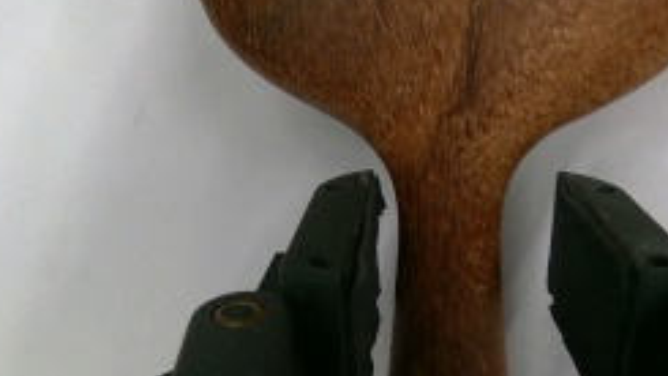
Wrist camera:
[request] What's the z-distance of the spot at column 325, row 222 from the camera? I need it in meters.
[reply] 0.087
[request] How far does the camera sit from the spot at column 459, row 61? I need it in meters.
[reply] 0.078
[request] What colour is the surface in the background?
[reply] The background surface is a pale greyish white.
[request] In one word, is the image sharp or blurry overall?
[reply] Blurry
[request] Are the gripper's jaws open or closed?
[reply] The gripper's jaws are open, with one on each side of the object's narrow part.
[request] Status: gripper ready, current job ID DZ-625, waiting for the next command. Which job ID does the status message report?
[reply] The status message reports job ID DZ-625.
[request] How far back from the lens is the spot at column 1, row 216? I need it in meters.
[reply] 0.140
